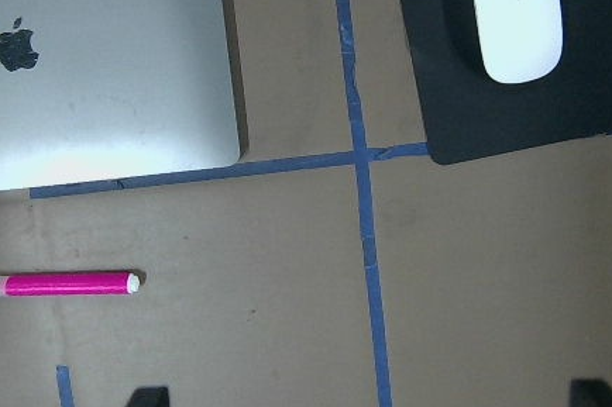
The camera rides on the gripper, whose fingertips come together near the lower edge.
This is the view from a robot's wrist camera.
how far in front of the tool tip is the notebook at column 47, row 35, along the approach
A. 17.8 centimetres B. 33.4 centimetres
B
How much do the fingers need to go left or right to get in line with the notebook at column 47, row 35?
A. right by 21.1 centimetres B. left by 21.1 centimetres
B
